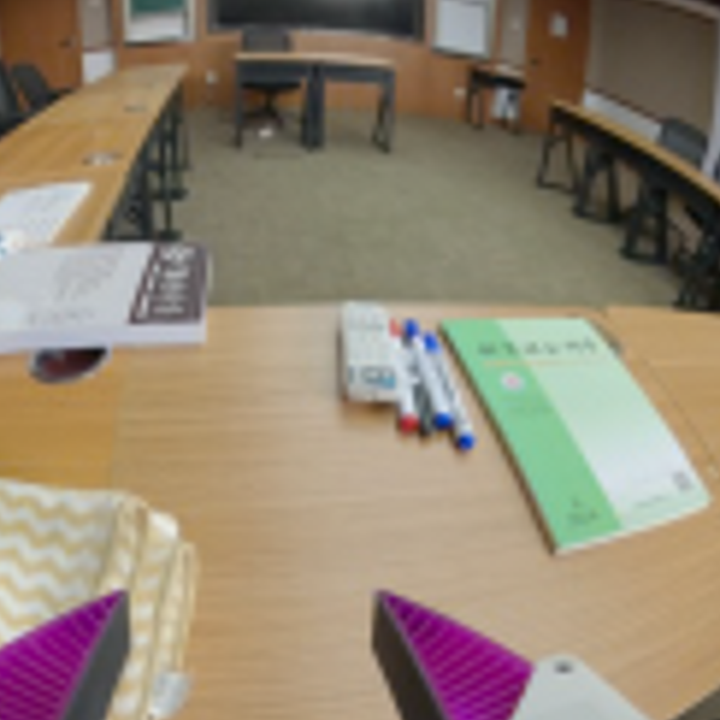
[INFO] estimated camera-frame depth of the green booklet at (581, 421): 459 mm
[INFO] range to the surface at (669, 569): 346 mm
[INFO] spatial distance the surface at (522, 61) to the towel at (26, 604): 6737 mm
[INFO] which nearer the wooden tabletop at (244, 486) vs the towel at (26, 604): the towel
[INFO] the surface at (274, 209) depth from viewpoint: 2697 mm
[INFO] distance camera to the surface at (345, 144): 3955 mm
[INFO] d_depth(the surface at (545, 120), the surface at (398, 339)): 5330 mm
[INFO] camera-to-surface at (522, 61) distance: 5297 mm
